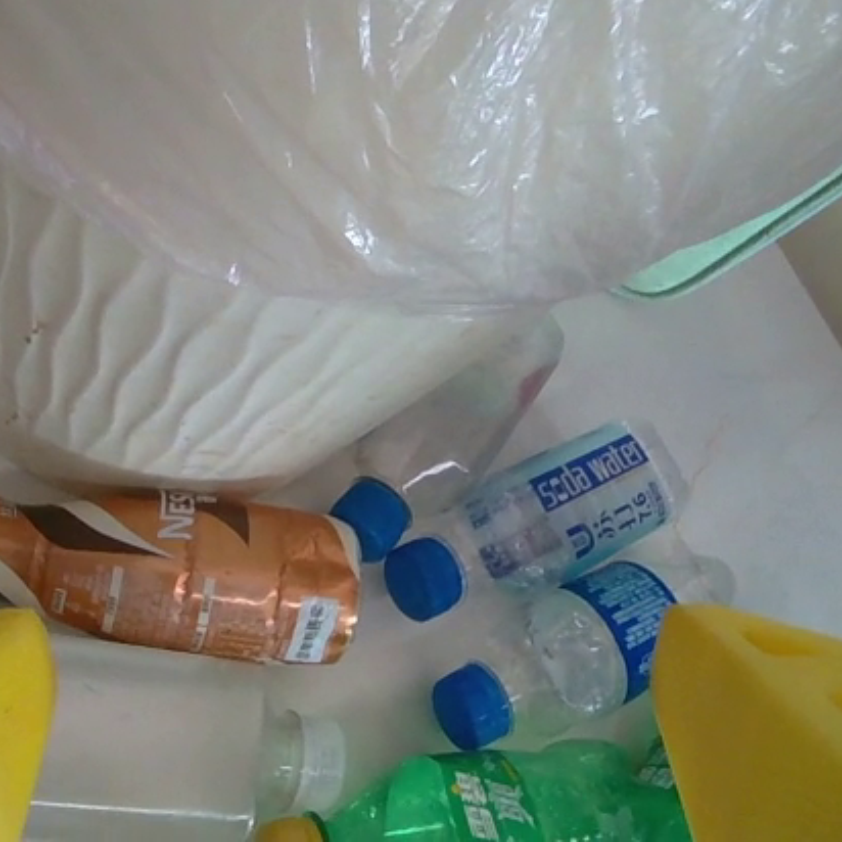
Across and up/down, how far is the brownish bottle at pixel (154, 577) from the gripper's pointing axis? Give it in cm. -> left 6.4, then down 11.2
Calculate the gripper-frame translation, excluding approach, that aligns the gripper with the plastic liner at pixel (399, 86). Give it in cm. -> right 0.6, then up 5.8
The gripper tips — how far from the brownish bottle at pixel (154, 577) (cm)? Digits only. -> 18.9
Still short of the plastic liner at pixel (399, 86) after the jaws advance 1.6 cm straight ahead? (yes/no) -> yes
